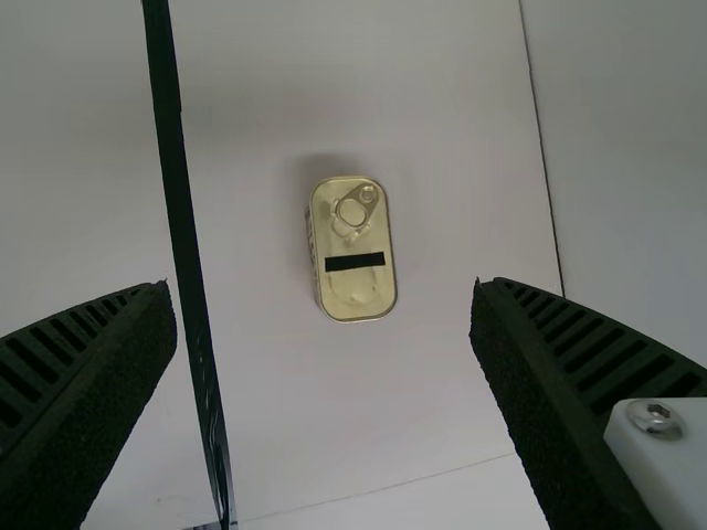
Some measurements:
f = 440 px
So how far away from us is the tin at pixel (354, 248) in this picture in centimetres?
It's about 30.4 cm away.
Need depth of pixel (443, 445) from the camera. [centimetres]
It's about 35.8 cm away.
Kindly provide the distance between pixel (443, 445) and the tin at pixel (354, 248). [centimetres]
Around 18.5 cm.
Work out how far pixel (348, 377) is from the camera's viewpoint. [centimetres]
It's 34.4 cm away.
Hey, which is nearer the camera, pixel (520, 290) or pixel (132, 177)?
Closer: pixel (520, 290)
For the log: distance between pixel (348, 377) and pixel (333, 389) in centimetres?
Roughly 1.5 cm in a straight line.
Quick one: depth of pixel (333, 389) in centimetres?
Looks like 34.1 cm.
